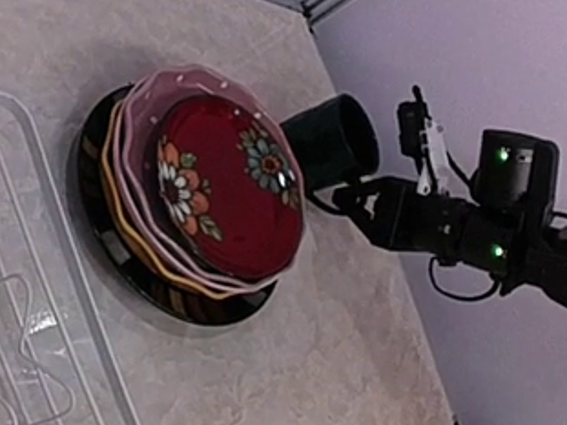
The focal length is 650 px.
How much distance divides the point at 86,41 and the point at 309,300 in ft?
1.100

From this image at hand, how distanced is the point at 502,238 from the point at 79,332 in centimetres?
35.5

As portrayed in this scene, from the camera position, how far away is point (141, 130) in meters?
0.486

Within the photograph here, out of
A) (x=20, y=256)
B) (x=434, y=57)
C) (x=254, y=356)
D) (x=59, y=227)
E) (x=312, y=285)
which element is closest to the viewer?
(x=20, y=256)

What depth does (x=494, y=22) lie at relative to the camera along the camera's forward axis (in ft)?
2.710

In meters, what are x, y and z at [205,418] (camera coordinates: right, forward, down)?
(-0.061, 0.492, 0.164)

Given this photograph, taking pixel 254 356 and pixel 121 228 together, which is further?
pixel 254 356

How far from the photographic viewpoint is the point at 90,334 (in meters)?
0.443

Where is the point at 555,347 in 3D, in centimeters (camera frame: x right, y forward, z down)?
(36.0, 78.8, 17.2)

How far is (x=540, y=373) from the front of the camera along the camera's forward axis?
79.9 cm

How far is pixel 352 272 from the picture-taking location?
0.736 metres

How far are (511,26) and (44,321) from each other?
0.696 metres

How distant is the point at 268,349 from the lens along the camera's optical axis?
579mm

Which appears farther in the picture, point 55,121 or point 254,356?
point 254,356

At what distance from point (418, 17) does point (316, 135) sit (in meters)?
0.358

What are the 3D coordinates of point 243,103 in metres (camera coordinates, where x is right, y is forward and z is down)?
(-0.036, 0.579, -0.099)

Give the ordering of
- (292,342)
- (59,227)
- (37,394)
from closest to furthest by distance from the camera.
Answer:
1. (37,394)
2. (59,227)
3. (292,342)

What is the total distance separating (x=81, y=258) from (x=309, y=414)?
0.266 metres

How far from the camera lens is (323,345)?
2.114 ft

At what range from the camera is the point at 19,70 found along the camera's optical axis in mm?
485

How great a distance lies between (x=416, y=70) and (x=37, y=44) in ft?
1.838

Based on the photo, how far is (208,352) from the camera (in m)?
0.523

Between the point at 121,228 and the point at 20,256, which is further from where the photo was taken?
the point at 121,228
